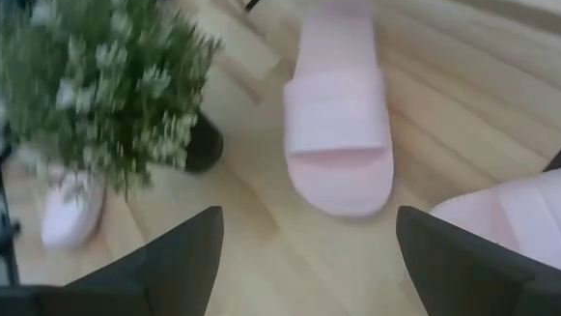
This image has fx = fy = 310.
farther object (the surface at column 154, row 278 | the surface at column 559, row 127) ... the surface at column 559, row 127
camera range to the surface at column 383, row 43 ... 13.5 inches
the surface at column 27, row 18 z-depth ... 8.4 inches
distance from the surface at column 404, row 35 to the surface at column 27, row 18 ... 12.9 inches
